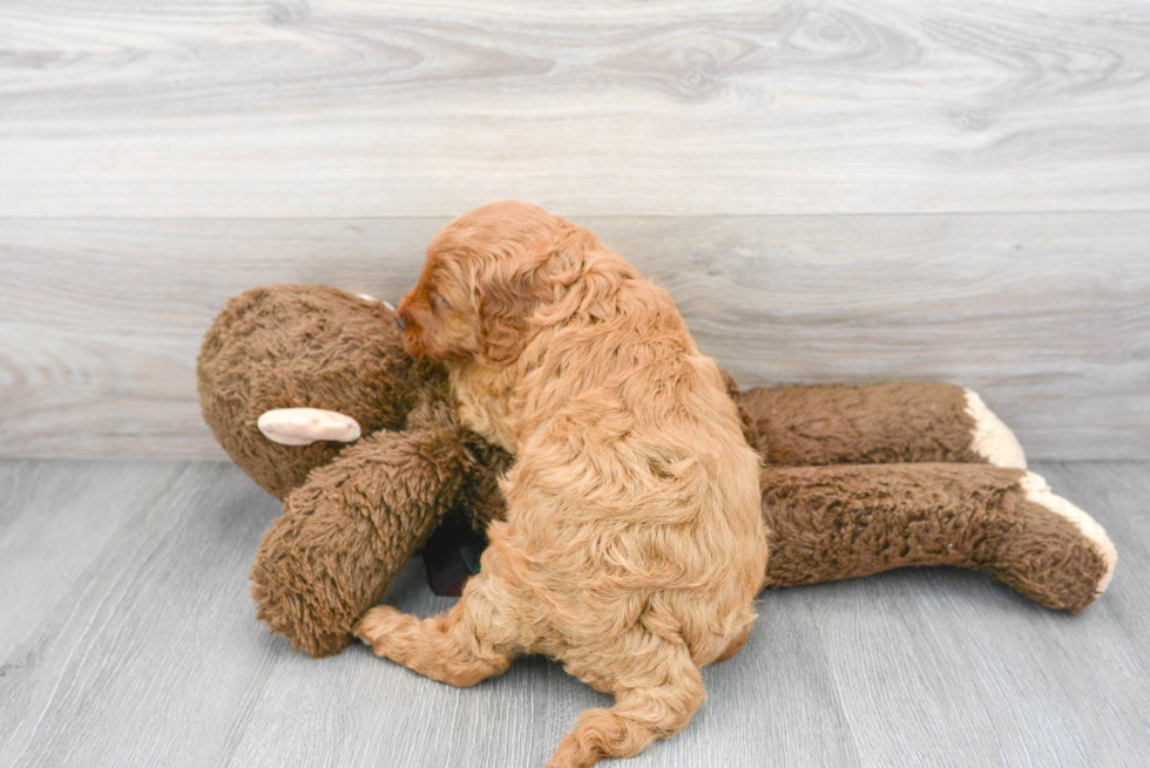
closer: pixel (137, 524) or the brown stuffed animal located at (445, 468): the brown stuffed animal located at (445, 468)
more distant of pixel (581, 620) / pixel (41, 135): pixel (41, 135)
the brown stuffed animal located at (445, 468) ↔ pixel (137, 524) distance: 264 mm
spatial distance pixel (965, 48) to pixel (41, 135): 612 mm
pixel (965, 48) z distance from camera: 712 mm
